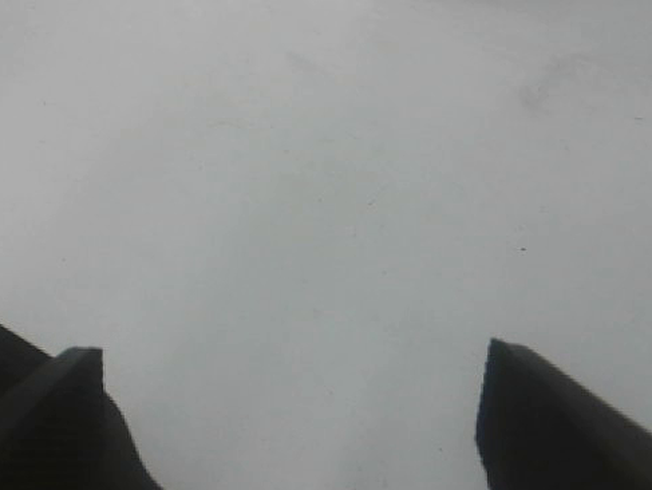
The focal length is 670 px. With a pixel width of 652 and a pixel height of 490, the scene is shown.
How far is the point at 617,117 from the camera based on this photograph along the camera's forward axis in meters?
0.427

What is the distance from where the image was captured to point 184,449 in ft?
1.126

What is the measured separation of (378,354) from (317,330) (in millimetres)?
35

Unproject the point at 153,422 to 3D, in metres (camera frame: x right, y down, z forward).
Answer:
(-0.089, 0.092, 0.346)

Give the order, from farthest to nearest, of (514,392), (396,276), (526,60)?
(526,60), (396,276), (514,392)

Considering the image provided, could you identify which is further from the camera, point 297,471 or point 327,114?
point 327,114

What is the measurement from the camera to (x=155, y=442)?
0.343 meters

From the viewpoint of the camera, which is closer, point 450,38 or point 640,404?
point 640,404

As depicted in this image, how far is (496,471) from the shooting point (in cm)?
11.7

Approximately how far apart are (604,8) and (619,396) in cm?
25.2

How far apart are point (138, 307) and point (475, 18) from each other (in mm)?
283

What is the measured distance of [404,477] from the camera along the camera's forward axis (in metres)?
0.349

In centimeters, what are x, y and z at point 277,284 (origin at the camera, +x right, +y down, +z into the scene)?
(-2.7, 2.2, 37.4)

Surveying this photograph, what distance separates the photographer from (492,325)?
37.8cm

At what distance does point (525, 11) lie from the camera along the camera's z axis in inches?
17.56

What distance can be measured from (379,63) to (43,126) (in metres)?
0.210

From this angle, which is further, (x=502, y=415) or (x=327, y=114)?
(x=327, y=114)

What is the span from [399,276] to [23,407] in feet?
0.993

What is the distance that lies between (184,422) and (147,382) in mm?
29

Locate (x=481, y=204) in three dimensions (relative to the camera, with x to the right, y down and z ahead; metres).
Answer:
(0.092, -0.024, 0.400)

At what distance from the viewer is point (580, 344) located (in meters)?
0.379

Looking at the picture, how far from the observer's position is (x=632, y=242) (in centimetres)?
40.1

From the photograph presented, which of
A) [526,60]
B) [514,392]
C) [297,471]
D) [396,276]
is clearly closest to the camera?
[514,392]
